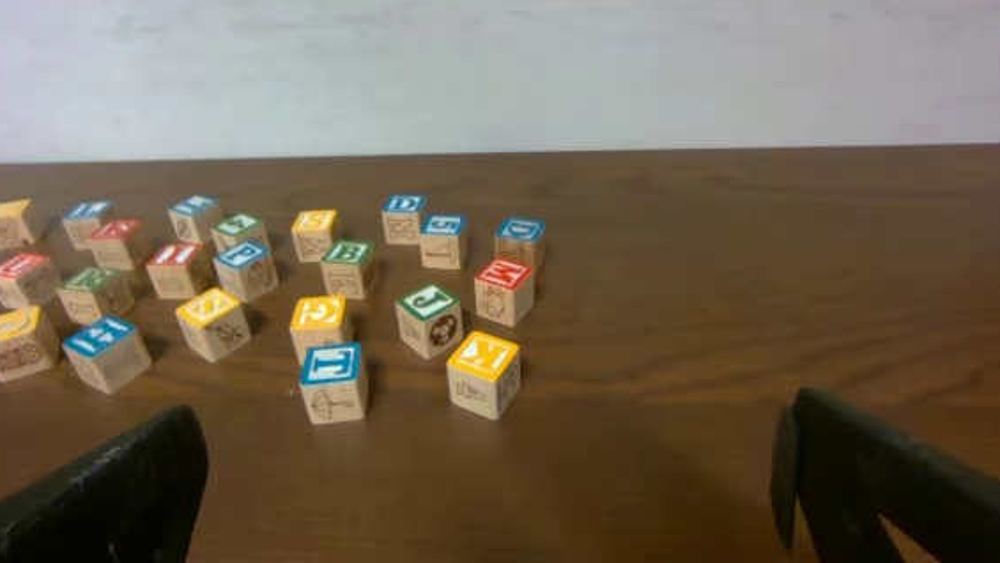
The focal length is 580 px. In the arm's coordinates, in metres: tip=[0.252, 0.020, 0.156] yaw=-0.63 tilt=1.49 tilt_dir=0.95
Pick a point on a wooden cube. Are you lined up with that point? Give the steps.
Wooden cube: at (482, 367)
Where the gripper would land if lowered straight down: below the picture
Gap right in the picture ≈ -0.009 m
Gap up in the picture ≈ 0.165 m
Picture right, in the arm's axes = (cos(yaw), sin(yaw)) = (cos(-0.63), sin(-0.63)) = (0.808, -0.589)
Picture up, in the arm's axes = (-sin(yaw), cos(yaw)) = (0.589, 0.808)
Move = gap right · picture right + gap up · picture up = -0.009 · (0.808, -0.589) + 0.165 · (0.589, 0.808) = (0.090, 0.139) m
New position = tip + move = (0.252, 0.020) + (0.090, 0.139) = (0.342, 0.159) m
Length of the move = √(0.090² + 0.139²) = 0.166 m
Lined up (within 0.02 m)? 0.166 ≥ 0.02, so no
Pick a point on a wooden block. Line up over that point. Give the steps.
Wooden block: at (18, 344)
Where the gripper would land if lowered straight down: below the picture
Gap right in the picture ≈ -0.291 m
Gap up in the picture ≈ 0.202 m
Picture right, in the arm's axes = (cos(yaw), sin(yaw)) = (cos(-0.63), sin(-0.63)) = (0.808, -0.589)
Picture up, in the arm's axes = (-sin(yaw), cos(yaw)) = (0.589, 0.808)
Move = gap right · picture right + gap up · picture up = -0.291 · (0.808, -0.589) + 0.202 · (0.589, 0.808) = (-0.116, 0.335) m
New position = tip + move = (0.252, 0.020) + (-0.116, 0.335) = (0.136, 0.355) m
Length of the move = √((-0.116)² + 0.335²) = 0.355 m
Lined up to begin with (within 0.02 m)? 0.355 ≥ 0.02, so no
